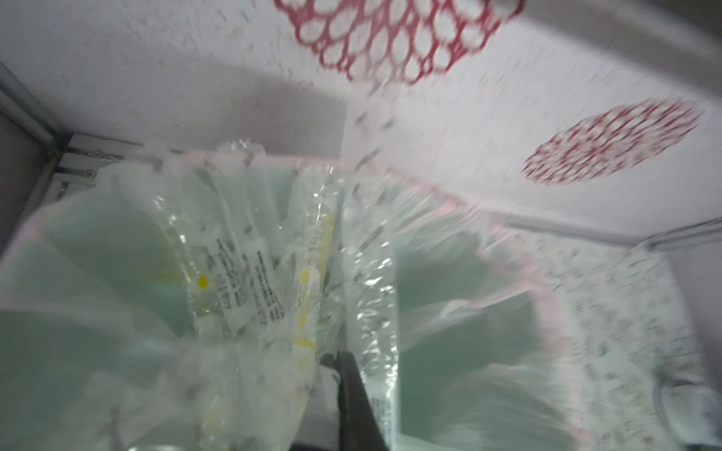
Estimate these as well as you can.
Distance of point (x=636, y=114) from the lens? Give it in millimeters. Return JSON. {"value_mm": 284}
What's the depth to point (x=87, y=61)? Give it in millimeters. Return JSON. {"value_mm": 243}
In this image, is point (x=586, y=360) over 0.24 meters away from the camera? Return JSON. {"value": true}
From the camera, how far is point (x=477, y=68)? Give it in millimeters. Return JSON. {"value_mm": 235}
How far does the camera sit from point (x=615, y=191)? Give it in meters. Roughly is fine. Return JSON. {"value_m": 0.43}
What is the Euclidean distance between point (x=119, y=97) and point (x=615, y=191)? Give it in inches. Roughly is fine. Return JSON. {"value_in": 29}
